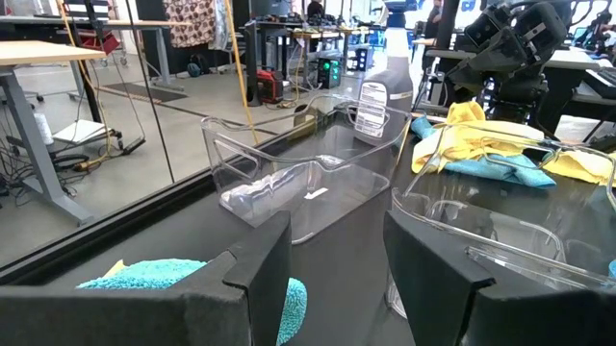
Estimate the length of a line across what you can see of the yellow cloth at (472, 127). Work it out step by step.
Physical size ~ 9.3 cm
Edges: (467, 102), (478, 156)
Size in the image = sqrt((478 - 467)**2 + (156 - 102)**2) = 55 px
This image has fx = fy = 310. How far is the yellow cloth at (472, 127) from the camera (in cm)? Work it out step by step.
Depth = focal length * physical size / size in the image = 310 * 9.3 / 55 = 52.4 cm
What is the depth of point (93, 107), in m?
2.770
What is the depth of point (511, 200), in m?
0.439
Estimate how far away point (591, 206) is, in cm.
42.5
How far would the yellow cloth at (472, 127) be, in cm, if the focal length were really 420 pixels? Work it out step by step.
Depth = focal length * physical size / size in the image = 420 * 9.3 / 55 = 71.0 cm
